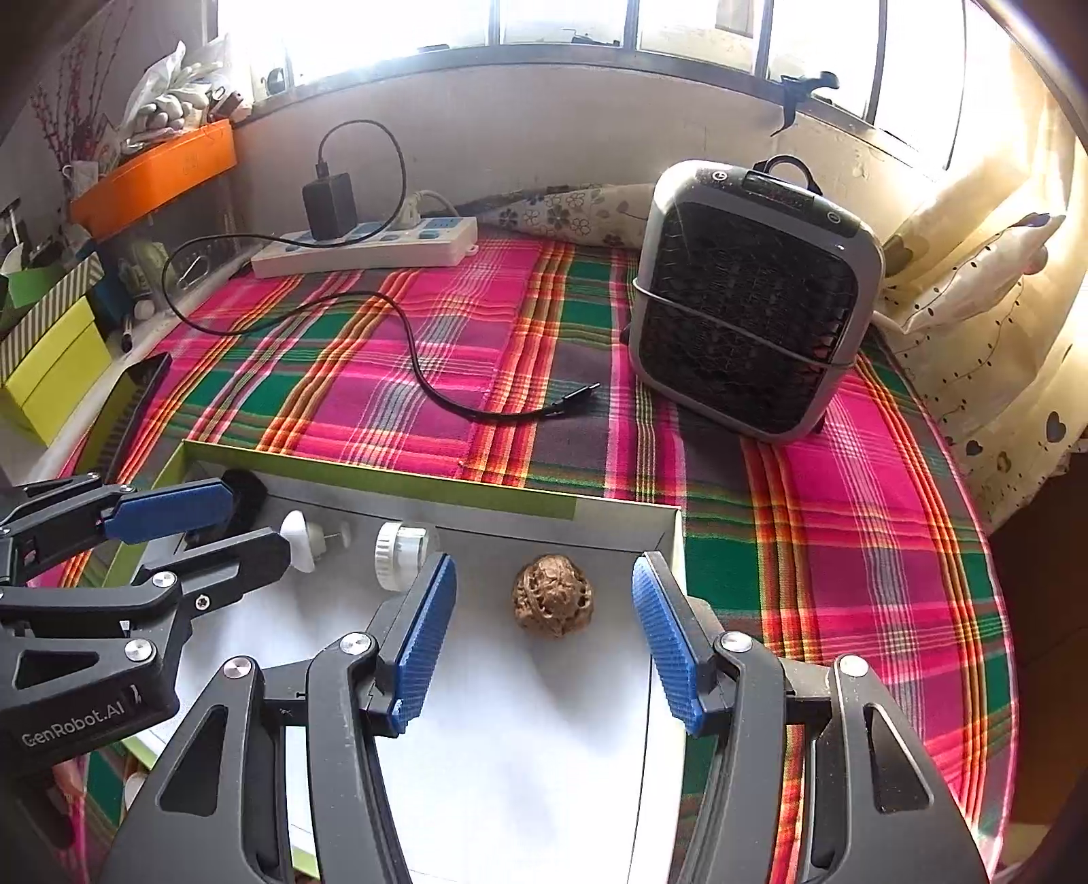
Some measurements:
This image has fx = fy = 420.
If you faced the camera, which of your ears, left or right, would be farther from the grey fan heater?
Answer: right
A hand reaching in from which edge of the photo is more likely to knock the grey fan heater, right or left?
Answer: right
